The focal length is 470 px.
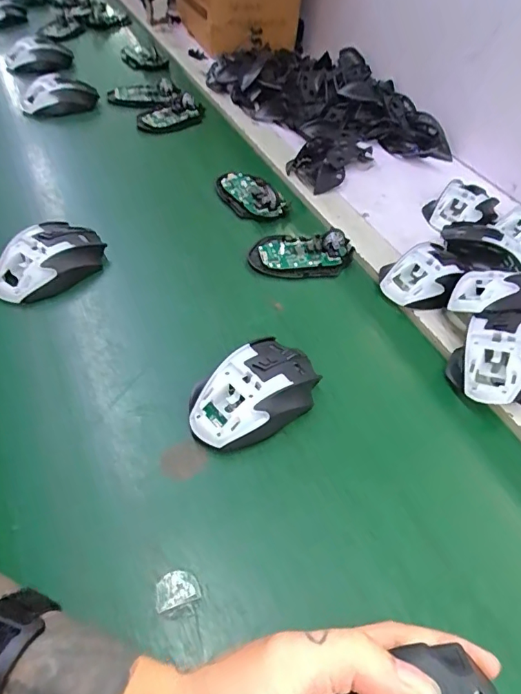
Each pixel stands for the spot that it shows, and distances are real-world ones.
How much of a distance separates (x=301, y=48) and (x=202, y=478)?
966mm

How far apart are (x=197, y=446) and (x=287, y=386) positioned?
0.275 ft

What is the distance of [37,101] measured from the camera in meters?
0.710

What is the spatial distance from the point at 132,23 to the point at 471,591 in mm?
1333

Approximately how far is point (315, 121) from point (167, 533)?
24.57 inches

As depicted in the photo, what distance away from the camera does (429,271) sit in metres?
0.491

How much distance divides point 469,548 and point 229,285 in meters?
0.318

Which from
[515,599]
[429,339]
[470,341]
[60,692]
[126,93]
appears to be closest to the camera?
[60,692]

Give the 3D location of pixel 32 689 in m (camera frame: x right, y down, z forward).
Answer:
(-0.096, 0.144, 0.200)

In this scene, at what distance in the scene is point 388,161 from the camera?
0.713m

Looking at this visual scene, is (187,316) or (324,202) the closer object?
(187,316)

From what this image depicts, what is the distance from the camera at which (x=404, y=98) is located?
79.4 cm

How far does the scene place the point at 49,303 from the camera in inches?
18.24

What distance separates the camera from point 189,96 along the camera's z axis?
74.5 centimetres

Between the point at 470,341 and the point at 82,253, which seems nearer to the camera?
the point at 470,341

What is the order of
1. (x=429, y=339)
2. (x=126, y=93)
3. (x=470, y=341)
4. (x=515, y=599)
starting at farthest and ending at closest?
1. (x=126, y=93)
2. (x=429, y=339)
3. (x=470, y=341)
4. (x=515, y=599)

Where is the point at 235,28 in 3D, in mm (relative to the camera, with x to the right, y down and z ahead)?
(-49, -625, 930)

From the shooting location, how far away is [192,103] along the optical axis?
2.464 feet

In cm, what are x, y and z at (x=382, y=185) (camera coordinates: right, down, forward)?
(17.1, -22.7, 66.6)

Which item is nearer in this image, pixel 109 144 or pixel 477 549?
pixel 477 549

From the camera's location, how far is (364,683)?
0.579ft

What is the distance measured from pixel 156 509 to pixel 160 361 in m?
0.127

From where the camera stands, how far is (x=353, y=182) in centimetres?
65.6
